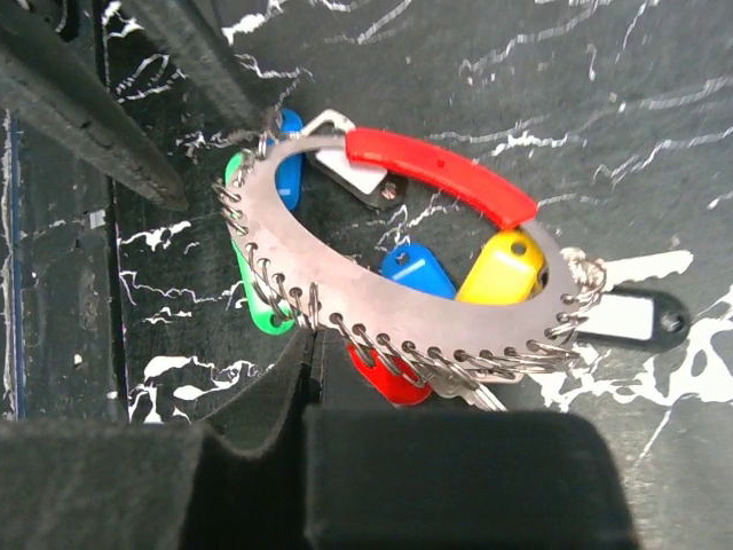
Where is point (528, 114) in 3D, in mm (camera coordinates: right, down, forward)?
(64, -64, 202)

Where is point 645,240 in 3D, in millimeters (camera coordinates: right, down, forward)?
(101, -13, 184)

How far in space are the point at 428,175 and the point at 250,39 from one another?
126 mm

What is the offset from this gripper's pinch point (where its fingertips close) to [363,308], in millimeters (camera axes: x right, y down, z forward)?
(14, -8, 11)

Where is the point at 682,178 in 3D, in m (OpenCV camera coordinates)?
(0.113, -0.035, 0.184)

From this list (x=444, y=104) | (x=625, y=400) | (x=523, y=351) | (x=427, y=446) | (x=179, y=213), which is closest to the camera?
(x=427, y=446)

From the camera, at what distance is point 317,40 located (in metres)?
0.23

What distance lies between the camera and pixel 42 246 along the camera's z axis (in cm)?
26.7

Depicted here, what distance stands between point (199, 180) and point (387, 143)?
0.10 metres

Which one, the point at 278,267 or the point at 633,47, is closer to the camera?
the point at 278,267

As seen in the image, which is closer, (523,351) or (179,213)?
(523,351)

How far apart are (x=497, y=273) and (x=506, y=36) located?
0.10 meters

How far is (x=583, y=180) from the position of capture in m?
0.19

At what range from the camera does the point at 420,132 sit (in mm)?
213

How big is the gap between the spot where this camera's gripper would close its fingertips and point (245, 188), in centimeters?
7.0

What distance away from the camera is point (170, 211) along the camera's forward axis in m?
0.24

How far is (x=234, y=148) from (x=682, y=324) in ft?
0.66

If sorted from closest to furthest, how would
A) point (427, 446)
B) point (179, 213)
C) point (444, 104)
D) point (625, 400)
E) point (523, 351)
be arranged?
point (427, 446) < point (523, 351) < point (625, 400) < point (444, 104) < point (179, 213)

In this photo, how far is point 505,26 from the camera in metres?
0.21

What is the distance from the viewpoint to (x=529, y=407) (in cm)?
18.6

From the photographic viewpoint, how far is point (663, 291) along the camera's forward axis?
0.18 meters

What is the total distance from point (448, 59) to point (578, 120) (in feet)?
0.20

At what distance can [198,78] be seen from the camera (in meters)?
0.10

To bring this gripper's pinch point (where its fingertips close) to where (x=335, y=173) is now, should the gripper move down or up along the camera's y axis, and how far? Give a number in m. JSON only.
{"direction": "up", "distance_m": 0.062}

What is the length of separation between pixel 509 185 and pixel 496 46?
6.5cm

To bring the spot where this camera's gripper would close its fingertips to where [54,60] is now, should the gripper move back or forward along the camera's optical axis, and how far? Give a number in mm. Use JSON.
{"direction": "back", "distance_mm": 43}
